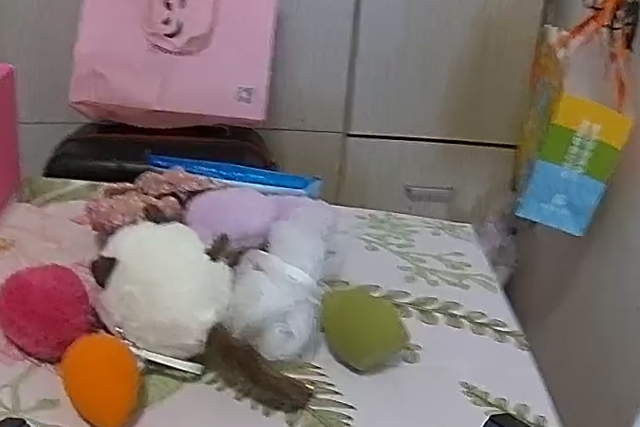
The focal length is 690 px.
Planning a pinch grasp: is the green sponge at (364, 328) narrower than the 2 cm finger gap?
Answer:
No.
